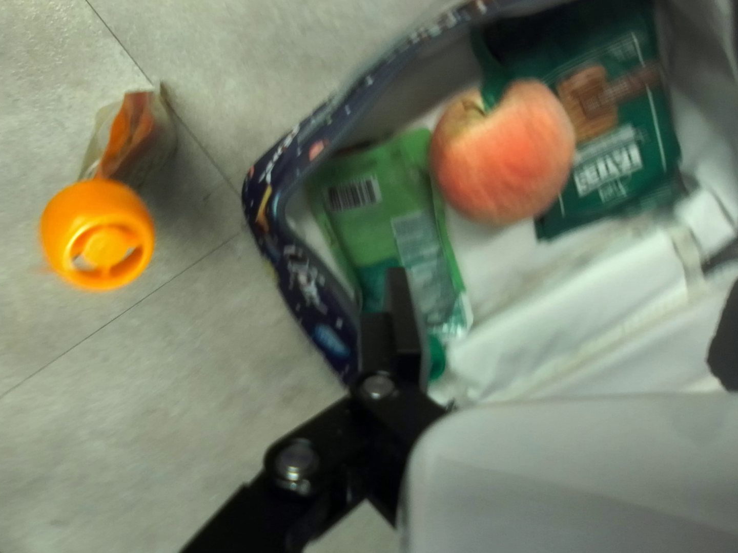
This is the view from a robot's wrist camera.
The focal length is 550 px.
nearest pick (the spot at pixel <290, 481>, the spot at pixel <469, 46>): the spot at pixel <290, 481>
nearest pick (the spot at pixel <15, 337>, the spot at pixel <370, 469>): the spot at pixel <370, 469>
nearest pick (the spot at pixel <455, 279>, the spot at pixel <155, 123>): the spot at pixel <155, 123>
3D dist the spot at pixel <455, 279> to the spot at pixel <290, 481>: 26.6cm
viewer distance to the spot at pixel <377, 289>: 33.4cm
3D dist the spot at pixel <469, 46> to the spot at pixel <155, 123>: 18.5cm
